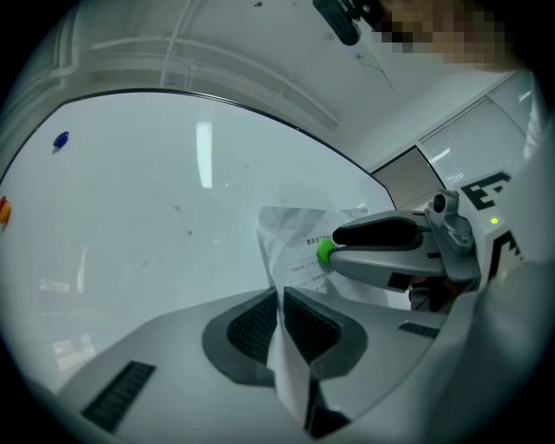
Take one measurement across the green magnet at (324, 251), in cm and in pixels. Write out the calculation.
Real size: about 2.8 cm
Opposite edges: (321, 261), (329, 238)
Size in the image = sqrt((329 - 321)^2 + (261 - 238)^2) = 24 px
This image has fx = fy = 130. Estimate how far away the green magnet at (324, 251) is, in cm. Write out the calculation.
Distance from the camera = focal length * real size / size in the image = 130 * 2.8 / 24 = 15.2 cm
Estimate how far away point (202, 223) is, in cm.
10.2
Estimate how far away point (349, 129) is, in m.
1.615
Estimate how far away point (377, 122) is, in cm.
126.2
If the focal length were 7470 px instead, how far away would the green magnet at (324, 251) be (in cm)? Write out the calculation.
Distance from the camera = focal length * real size / size in the image = 7470 * 2.8 / 24 = 871.5 cm
